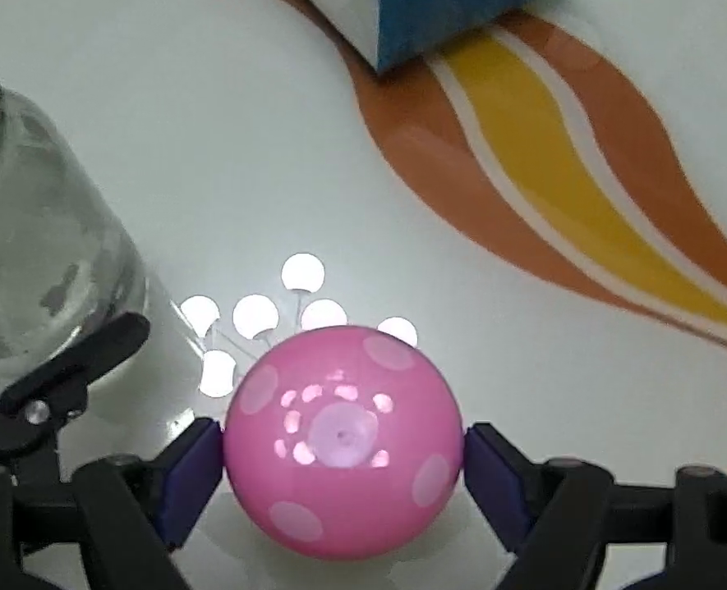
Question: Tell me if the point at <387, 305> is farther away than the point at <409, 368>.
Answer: Yes

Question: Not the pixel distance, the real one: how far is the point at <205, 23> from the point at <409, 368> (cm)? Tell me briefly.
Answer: Looks like 21.9 centimetres.

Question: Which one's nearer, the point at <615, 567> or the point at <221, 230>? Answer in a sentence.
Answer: The point at <615, 567> is the nearer one.

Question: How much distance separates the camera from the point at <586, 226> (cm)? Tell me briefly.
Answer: Roughly 24.6 centimetres.

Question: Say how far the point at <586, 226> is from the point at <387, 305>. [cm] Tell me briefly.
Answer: Close to 9.3 centimetres.

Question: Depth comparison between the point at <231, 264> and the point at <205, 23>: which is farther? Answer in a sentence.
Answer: The point at <205, 23> is the more distant one.

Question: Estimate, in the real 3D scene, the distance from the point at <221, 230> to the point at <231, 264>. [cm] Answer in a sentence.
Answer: I get 1.5 centimetres.

